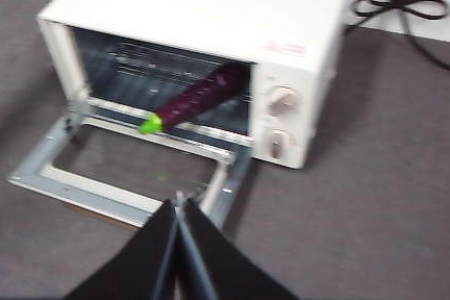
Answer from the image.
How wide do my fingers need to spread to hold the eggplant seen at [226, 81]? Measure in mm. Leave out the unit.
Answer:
37
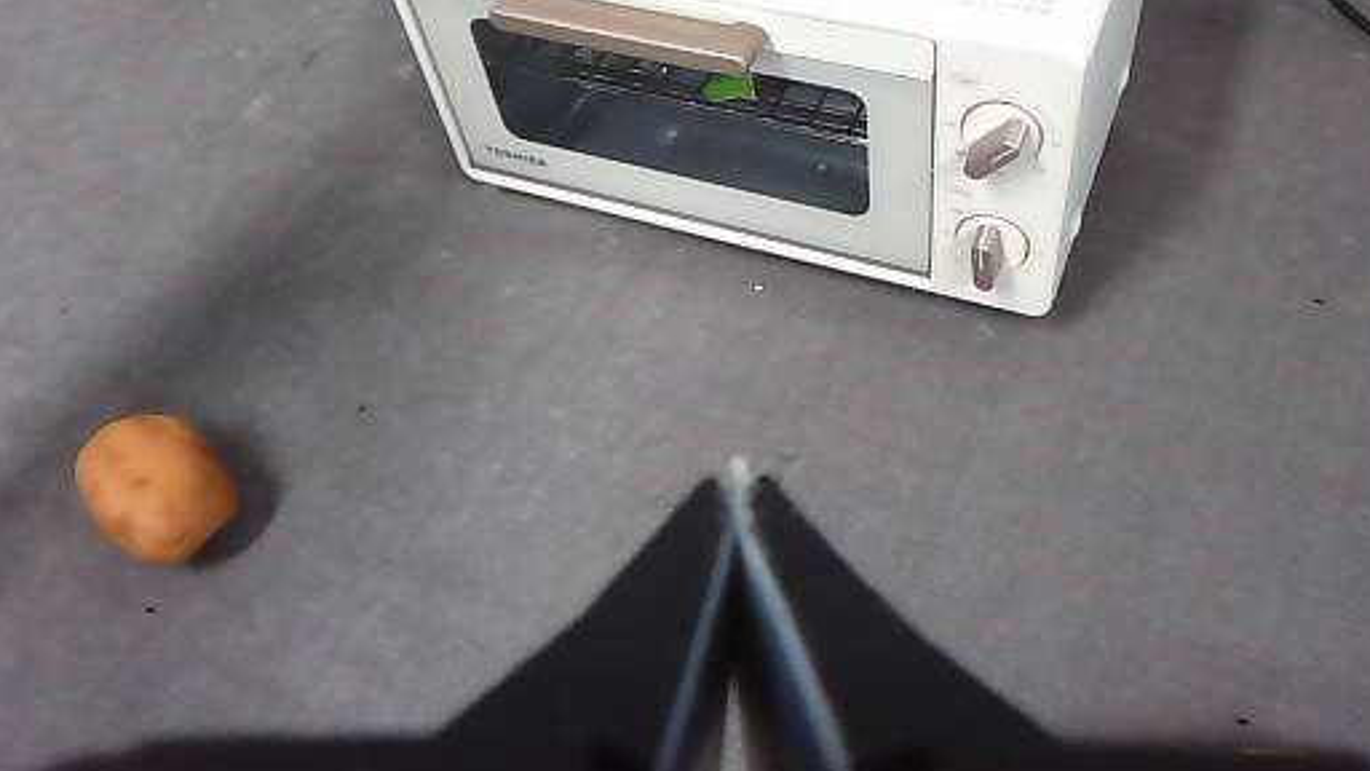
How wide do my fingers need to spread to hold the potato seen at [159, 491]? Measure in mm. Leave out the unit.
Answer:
79
